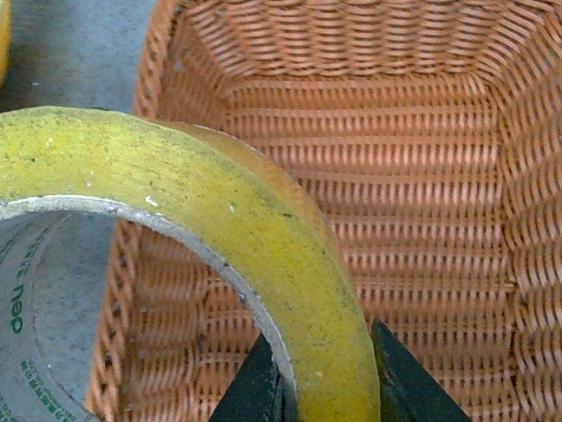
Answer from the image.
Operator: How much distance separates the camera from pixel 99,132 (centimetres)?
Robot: 7.6 cm.
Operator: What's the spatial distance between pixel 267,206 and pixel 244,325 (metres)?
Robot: 0.192 m.
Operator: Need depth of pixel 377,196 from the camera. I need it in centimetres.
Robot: 27.7 cm.
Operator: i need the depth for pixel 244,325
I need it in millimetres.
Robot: 258 mm.
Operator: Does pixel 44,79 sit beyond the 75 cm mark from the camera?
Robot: No.
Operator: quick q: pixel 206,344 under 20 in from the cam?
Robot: Yes.
